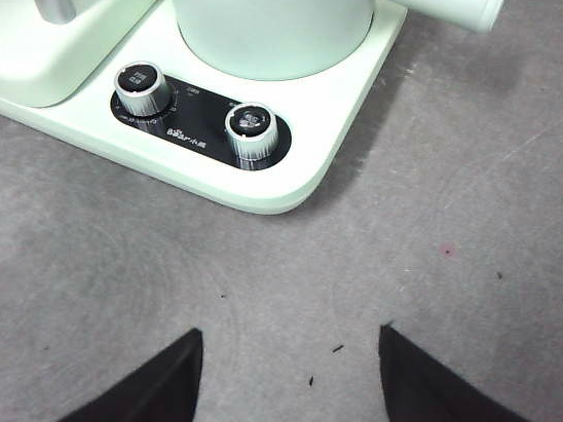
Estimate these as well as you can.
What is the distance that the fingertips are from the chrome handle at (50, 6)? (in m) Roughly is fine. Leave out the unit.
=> 0.30
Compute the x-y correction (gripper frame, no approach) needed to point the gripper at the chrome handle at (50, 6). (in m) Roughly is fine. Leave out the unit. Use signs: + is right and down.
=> -0.16, -0.10
